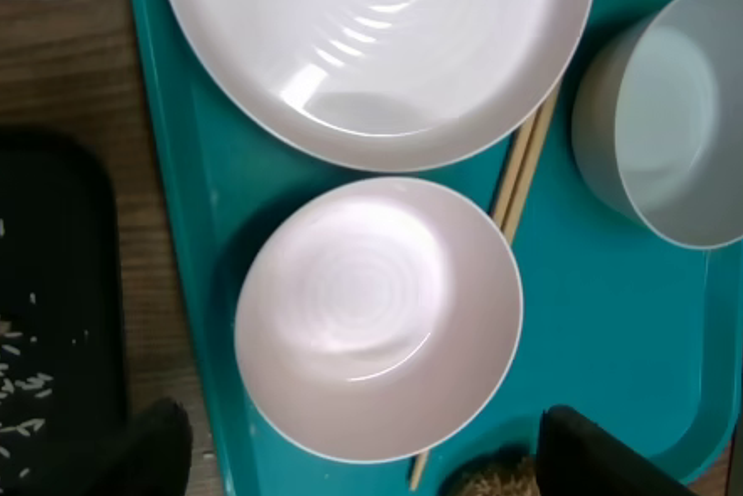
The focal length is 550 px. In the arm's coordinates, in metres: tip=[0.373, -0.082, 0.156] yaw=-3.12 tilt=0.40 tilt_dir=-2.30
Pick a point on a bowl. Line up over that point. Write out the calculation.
Bowl: at (377, 323)
Going straight down, the gripper lands at: (272, 263)
Error right in the image ≈ 0.050 m
Error up in the image ≈ -0.036 m
Image right, in the arm's axes = (cos(yaw), sin(yaw)) = (cos(-3.12), sin(-3.12)) = (-1.000, -0.022)
Image up, in the arm's axes = (-sin(yaw), cos(yaw)) = (0.022, -1.000)
Move = error right · image right + error up · image up = 0.050 · (-1.000, -0.022) + (-0.036) · (0.022, -1.000) = (-0.051, 0.035) m
Target = tip + move = (0.373, -0.082) + (-0.051, 0.035) = (0.322, -0.047) m
Distance to move = √((-0.051)² + 0.035²) = 0.062 m
Lined up to begin with (within 0.02 m)? 0.062 ≥ 0.02, so no
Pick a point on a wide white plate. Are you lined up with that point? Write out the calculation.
Wide white plate: at (382, 37)
Going straight down, the gripper lands at: (272, 263)
Error right in the image ≈ 0.052 m
Error up in the image ≈ 0.094 m
Image right, in the arm's axes = (cos(yaw), sin(yaw)) = (cos(-3.12), sin(-3.12)) = (-1.000, -0.022)
Image up, in the arm's axes = (-sin(yaw), cos(yaw)) = (0.022, -1.000)
Move = error right · image right + error up · image up = 0.052 · (-1.000, -0.022) + 0.094 · (0.022, -1.000) = (-0.050, -0.095) m
Target = tip + move = (0.373, -0.082) + (-0.050, -0.095) = (0.323, -0.177) m
Distance to move = √((-0.050)² + (-0.095)²) = 0.107 m
Lined up (within 0.02 m)? 0.107 ≥ 0.02, so no
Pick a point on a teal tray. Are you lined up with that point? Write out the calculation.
Teal tray: at (636, 301)
Going straight down, the gripper lands at: (272, 263)
Error right in the image ≈ 0.207 m
Error up in the image ≈ -0.039 m
Image right, in the arm's axes = (cos(yaw), sin(yaw)) = (cos(-3.12), sin(-3.12)) = (-1.000, -0.022)
Image up, in the arm's axes = (-sin(yaw), cos(yaw)) = (0.022, -1.000)
Move = error right · image right + error up · image up = 0.207 · (-1.000, -0.022) + (-0.039) · (0.022, -1.000) = (-0.208, 0.034) m
Target = tip + move = (0.373, -0.082) + (-0.208, 0.034) = (0.165, -0.048) m
Distance to move = √((-0.208)² + 0.034²) = 0.211 m
Lined up (within 0.02 m)? 0.211 ≥ 0.02, so no
